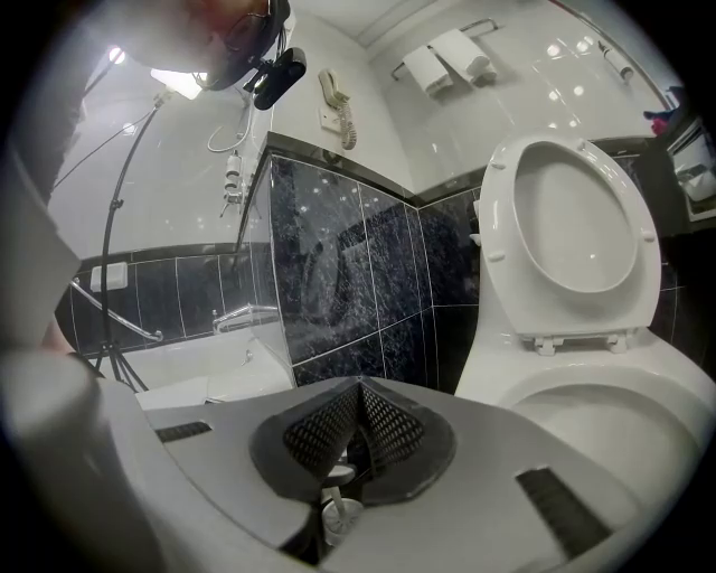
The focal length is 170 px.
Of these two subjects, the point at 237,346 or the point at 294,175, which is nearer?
the point at 294,175

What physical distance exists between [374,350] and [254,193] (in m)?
0.504

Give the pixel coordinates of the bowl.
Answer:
(627, 424)

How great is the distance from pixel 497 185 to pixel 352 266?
359 mm

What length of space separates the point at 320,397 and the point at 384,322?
1.219ft

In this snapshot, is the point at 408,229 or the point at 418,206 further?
the point at 418,206

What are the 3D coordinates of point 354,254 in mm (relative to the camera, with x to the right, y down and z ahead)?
(-14, -82, 385)

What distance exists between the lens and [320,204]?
33.0 centimetres

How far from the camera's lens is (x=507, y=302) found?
0.240m

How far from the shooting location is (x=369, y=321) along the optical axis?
0.403m

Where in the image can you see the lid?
(577,231)

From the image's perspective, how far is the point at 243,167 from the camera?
0.575m

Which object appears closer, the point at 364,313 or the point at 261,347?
the point at 364,313

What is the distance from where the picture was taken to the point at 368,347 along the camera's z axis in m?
0.396

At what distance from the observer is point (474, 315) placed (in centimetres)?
53.7

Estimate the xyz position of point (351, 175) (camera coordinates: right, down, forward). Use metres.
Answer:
(-0.022, -0.305, 0.397)

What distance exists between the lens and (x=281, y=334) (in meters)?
0.271

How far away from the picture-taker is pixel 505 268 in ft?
0.809

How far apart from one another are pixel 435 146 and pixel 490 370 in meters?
0.779
